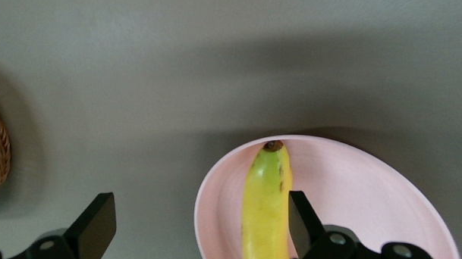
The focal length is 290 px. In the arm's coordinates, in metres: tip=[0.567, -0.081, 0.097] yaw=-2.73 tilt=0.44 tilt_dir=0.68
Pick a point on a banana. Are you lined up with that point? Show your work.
Banana: pixel (268, 177)
Spot straight below the gripper: (246, 145)
Gap right in the picture ≈ 0.023 m
Gap up in the picture ≈ -0.015 m
Picture right, in the arm's axes = (cos(yaw), sin(yaw)) = (cos(-2.73), sin(-2.73)) = (-0.916, -0.400)
Picture up, in the arm's axes = (-sin(yaw), cos(yaw)) = (0.400, -0.916)
Move = gap right × picture right + gap up × picture up = 0.023 × (-0.916, -0.400) + (-0.015) × (0.400, -0.916) = (-0.027, 0.005) m
Target = tip + move = (0.567, -0.081) + (-0.027, 0.005) = (0.540, -0.076) m
Length of the move = √((-0.027)² + 0.005²) = 0.027 m
Lined up (within 0.02 m)? 0.027 ≥ 0.02, so no
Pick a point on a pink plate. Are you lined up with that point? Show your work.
Pink plate: pixel (354, 191)
Spot straight below the gripper: (246, 145)
Gap right in the picture ≈ 0.081 m
Gap up in the picture ≈ -0.033 m
Picture right, in the arm's axes = (cos(yaw), sin(yaw)) = (cos(-2.73), sin(-2.73)) = (-0.916, -0.400)
Picture up, in the arm's axes = (-sin(yaw), cos(yaw)) = (0.400, -0.916)
Move = gap right × picture right + gap up × picture up = 0.081 × (-0.916, -0.400) + (-0.033) × (0.400, -0.916) = (-0.087, -0.002) m
Target = tip + move = (0.567, -0.081) + (-0.087, -0.002) = (0.480, -0.083) m
Length of the move = √((-0.087)² + (-0.002)²) = 0.087 m
Lined up (within 0.02 m)? 0.087 ≥ 0.02, so no
